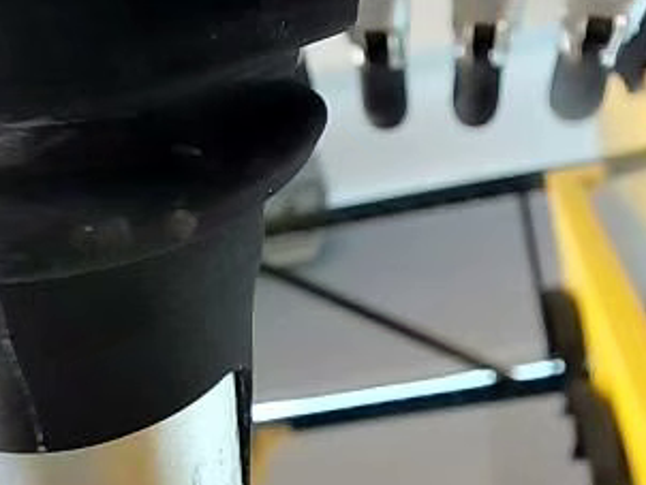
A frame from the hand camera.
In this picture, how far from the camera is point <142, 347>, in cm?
7.5 cm

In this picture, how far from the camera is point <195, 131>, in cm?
6.8 cm

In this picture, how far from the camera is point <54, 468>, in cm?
8.5 cm

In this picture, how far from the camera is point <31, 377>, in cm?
7.6 cm

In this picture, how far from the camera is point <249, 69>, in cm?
6.9 cm

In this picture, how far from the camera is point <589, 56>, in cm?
14.7 cm

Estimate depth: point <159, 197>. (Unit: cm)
6.6 cm

